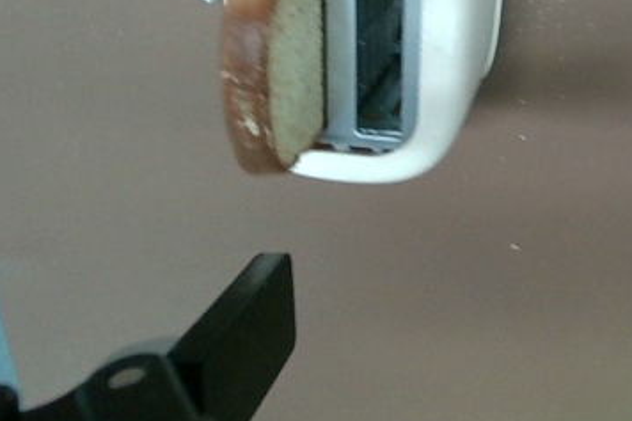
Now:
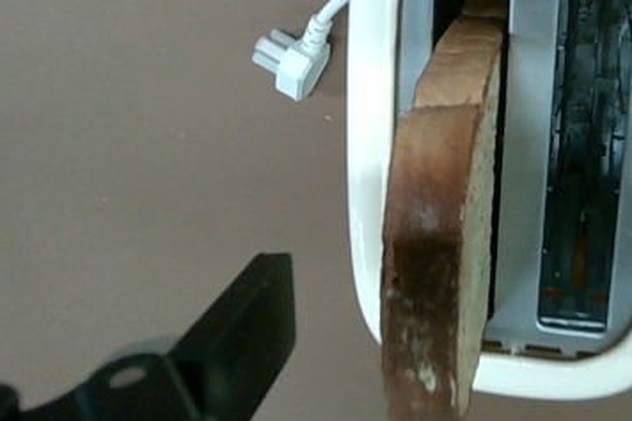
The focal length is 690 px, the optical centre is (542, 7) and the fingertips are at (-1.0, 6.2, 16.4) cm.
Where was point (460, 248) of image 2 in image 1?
[268, 51]
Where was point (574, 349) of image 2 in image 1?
[380, 147]
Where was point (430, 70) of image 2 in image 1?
out of view
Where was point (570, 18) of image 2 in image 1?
out of view
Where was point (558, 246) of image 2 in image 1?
[377, 87]
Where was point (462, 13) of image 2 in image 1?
out of view
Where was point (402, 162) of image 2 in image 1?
[232, 2]
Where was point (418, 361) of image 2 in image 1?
[245, 116]
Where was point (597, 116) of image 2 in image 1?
out of view
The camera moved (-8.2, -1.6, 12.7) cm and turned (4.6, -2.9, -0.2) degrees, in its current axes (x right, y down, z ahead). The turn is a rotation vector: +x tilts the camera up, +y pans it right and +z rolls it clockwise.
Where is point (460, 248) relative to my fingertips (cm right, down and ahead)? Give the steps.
Match in image 1: (268, 51)
Lens distortion: small
Corrected for the turn = (268, 51) rotated by (-4.6, 2.9, 0.2) degrees = (305, 105)
Shift in x = 305 − 460 = -155 px
Pixels from centre = 305 − 542 = -237 px
Depth = (focal length × move right − pixels from centre × move ahead) ÷ shift = (690 × (-8.2) − (-237) × 12.7) ÷ (-155) = (-5658 − (-3009.9)) ÷ (-155) = -2648.1 ÷ (-155) = 17.1 cm
Right of the camera = (x − centre x) × depth ÷ focal length = (460 − 542) × 17.1 ÷ 690 = -2.0 cm
Down from the camera = (y − centre y) × depth ÷ focal length = (248 − 7) × 17.1 ÷ 690 = 6.0 cm
Offset = (right, down, depth) − fingertips = (-2.0, 6.0, 17.1) − (-1.0, 6.2, 16.4) = (-1.0, -0.2, 0.7) cm
Would closing now pinch that exact spot? maybe
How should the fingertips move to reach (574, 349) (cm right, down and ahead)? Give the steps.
Match in image 1: (380, 147)
Lens distortion: small
Corrected for the turn = (380, 147) rotated by (-4.6, 2.9, 0.2) degrees = (413, 203)
Shift in x = 413 − 574 = -161 px
Pixels from centre = 413 − 542 = -129 px
Depth = (focal length × move right − pixels from centre × move ahead) ÷ shift = (690 × (-8.2) − (-129) × 12.7) ÷ (-161) = (-5658 − (-1638.3)) ÷ (-161) = -4019.7 ÷ (-161) = 25.0 cm
Right of the camera = (x − centre x) × depth ÷ focal length = (574 − 542) × 25.0 ÷ 690 = 1.2 cm
Down from the camera = (y − centre y) × depth ÷ focal length = (349 − 7) × 25.0 ÷ 690 = 12.4 cm
Offset = (right, down, depth) − fingertips = (1.2, 12.4, 25.0) − (-1.0, 6.2, 16.4) = (2.2, 6.2, 8.6) cm
Would closing now pinch that exact spot? no
